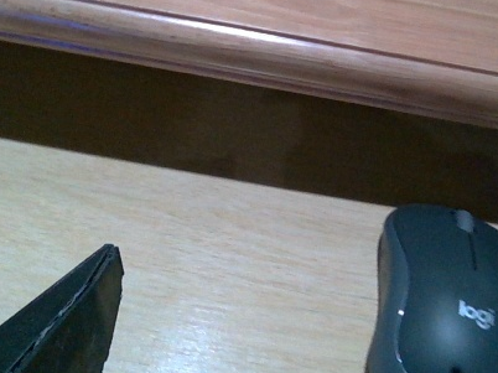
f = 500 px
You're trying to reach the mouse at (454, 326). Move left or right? right
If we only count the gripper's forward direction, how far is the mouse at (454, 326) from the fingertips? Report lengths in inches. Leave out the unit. 1.4
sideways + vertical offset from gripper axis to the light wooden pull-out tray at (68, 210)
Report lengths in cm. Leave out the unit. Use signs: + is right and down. [-9.9, 5.9]
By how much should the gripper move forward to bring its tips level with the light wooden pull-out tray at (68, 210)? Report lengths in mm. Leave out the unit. 97
